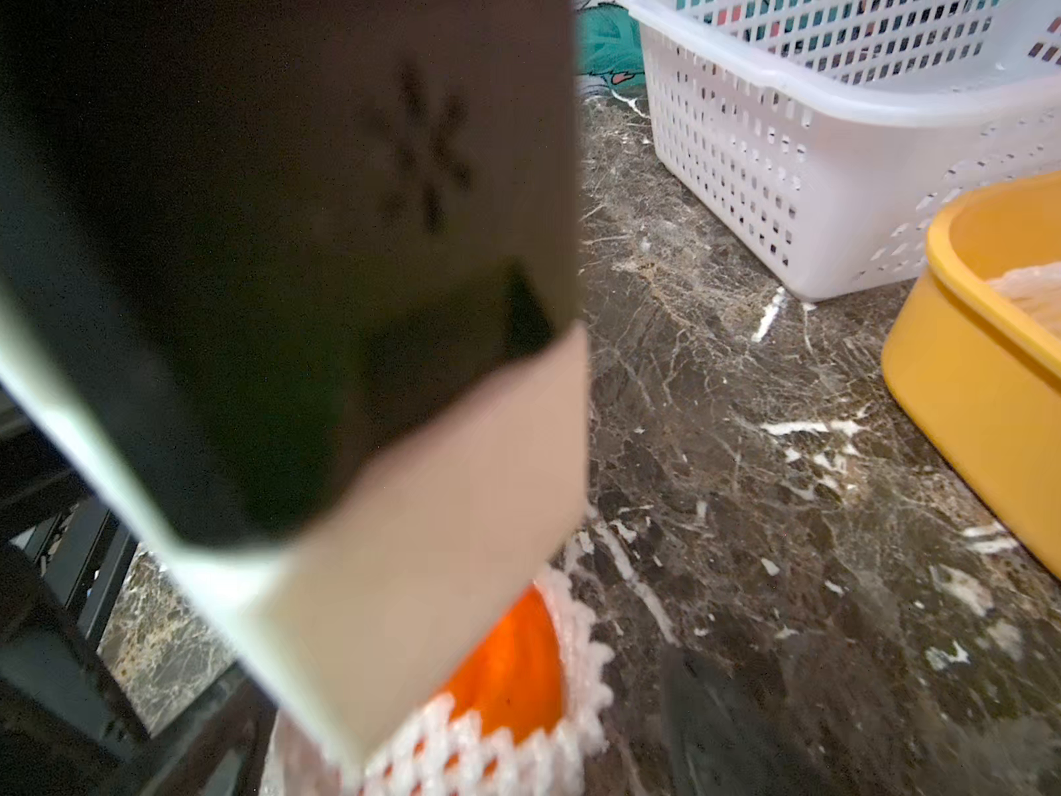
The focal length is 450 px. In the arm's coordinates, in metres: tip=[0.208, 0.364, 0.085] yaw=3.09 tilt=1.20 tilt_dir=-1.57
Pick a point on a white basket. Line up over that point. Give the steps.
White basket: pixel (830, 120)
Where the gripper would land: (493, 727)
Gap right in the picture ~ 0.144 m
Gap up in the picture ~ 0.169 m
Picture right, in the arm's axes = (cos(yaw), sin(yaw)) = (cos(3.09), sin(3.09)) = (-0.999, 0.052)
Picture up, in the arm's axes = (-sin(yaw), cos(yaw)) = (-0.052, -0.999)
Move = gap right * picture right + gap up * picture up = 0.144 * (-0.999, 0.052) + 0.169 * (-0.052, -0.999) = (-0.153, -0.161) m
New position = tip + move = (0.208, 0.364) + (-0.153, -0.161) = (0.055, 0.203) m
Length of the move = sqrt((-0.153)**2 + (-0.161)**2) = 0.222 m
Lined up already (within 0.02 m)? 0.222 >= 0.02, so no
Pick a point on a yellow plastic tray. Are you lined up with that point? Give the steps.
Yellow plastic tray: pixel (976, 416)
Where the gripper would land: (493, 727)
Gap right in the picture ~ 0.177 m
Gap up in the picture ~ 0.079 m
Picture right, in the arm's axes = (cos(yaw), sin(yaw)) = (cos(3.09), sin(3.09)) = (-0.999, 0.052)
Picture up, in the arm's axes = (-sin(yaw), cos(yaw)) = (-0.052, -0.999)
Move = gap right * picture right + gap up * picture up = 0.177 * (-0.999, 0.052) + 0.079 * (-0.052, -0.999) = (-0.181, -0.070) m
New position = tip + move = (0.208, 0.364) + (-0.181, -0.070) = (0.027, 0.294) m
Length of the move = sqrt((-0.181)**2 + (-0.070)**2) = 0.194 m
Lined up (within 0.02 m)? 0.194 >= 0.02, so no
